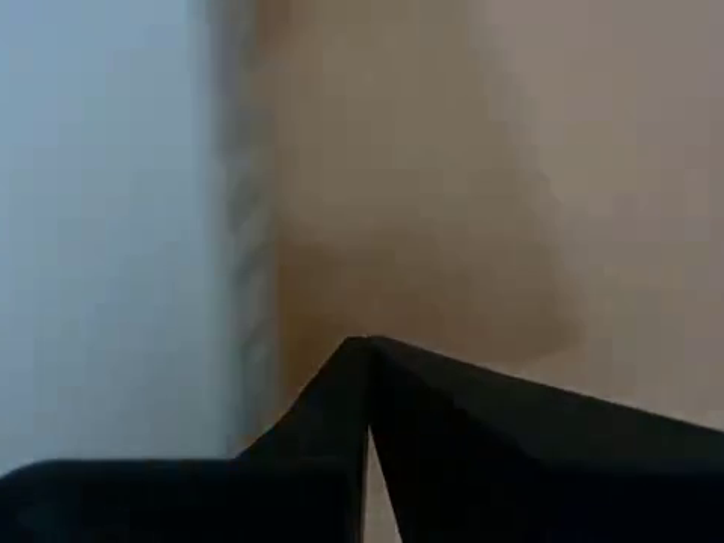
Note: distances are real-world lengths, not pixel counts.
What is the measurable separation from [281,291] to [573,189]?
78 millimetres

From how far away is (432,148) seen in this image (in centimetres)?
12.6

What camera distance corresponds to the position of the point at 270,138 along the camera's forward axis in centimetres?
12.5

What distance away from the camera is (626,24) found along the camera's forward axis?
0.129 meters

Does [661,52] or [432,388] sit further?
[661,52]

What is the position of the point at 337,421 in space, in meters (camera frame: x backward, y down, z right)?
(-0.062, 0.019, -0.003)

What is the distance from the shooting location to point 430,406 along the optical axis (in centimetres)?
6.8

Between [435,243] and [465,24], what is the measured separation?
5.7 cm

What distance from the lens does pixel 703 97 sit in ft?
0.423

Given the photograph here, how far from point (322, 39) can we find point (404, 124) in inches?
1.22

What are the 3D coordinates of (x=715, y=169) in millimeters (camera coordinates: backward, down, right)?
(-128, -26, 88)

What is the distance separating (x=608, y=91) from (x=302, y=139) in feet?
0.258

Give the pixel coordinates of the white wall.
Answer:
(67,227)

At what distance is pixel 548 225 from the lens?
12.7cm

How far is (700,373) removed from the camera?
12.6 centimetres

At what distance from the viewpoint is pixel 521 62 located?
0.128 meters
